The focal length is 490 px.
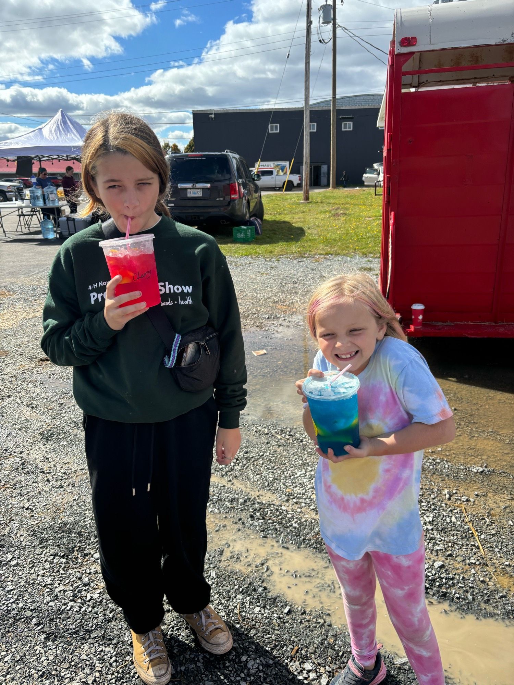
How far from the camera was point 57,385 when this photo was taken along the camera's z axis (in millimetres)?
4449

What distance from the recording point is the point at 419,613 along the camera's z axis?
59.9 inches

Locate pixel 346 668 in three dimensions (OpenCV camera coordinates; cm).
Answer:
(32, 116, 176)

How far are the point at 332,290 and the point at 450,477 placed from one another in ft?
6.34

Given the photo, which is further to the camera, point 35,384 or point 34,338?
point 34,338

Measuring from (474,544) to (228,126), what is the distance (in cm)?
4372

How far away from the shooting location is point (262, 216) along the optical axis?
14.8 m

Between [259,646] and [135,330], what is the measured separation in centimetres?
134

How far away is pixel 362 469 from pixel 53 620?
1518 mm

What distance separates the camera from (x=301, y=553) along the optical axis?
2391 mm

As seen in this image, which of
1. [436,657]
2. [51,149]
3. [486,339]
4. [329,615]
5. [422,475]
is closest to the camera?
[436,657]

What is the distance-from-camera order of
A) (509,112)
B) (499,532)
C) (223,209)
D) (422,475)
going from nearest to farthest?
(499,532) < (422,475) < (509,112) < (223,209)

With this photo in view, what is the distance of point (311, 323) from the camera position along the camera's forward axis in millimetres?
1562

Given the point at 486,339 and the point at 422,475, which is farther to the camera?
the point at 486,339

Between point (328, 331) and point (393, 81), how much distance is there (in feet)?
10.7

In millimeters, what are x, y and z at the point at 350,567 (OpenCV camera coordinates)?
(301, 721, 1588)

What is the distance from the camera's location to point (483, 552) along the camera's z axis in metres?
2.33

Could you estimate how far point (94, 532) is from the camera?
258 cm

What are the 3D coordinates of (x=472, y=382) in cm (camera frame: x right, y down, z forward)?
(182, 34, 419)

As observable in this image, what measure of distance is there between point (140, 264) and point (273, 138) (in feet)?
145

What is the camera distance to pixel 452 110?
390cm

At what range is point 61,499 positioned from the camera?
2877mm

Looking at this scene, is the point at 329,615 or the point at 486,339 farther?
the point at 486,339
